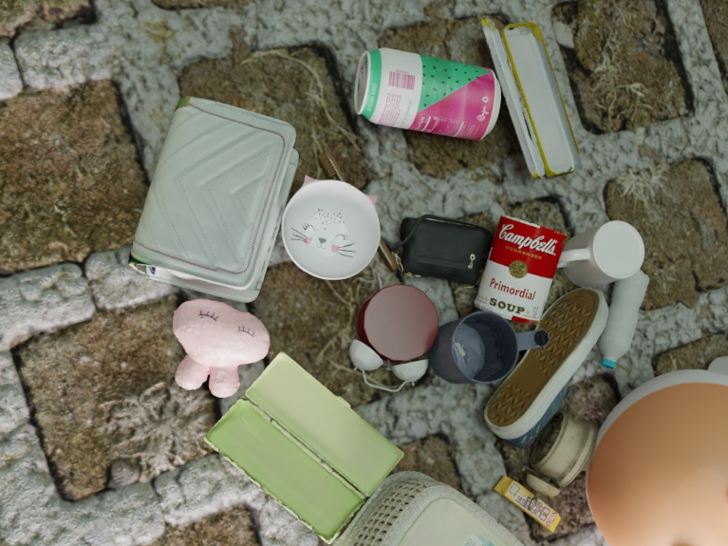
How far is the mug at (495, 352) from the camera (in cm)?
105.5
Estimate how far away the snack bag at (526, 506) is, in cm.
110.7
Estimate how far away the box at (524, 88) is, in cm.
112.3
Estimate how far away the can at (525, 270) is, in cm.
107.1
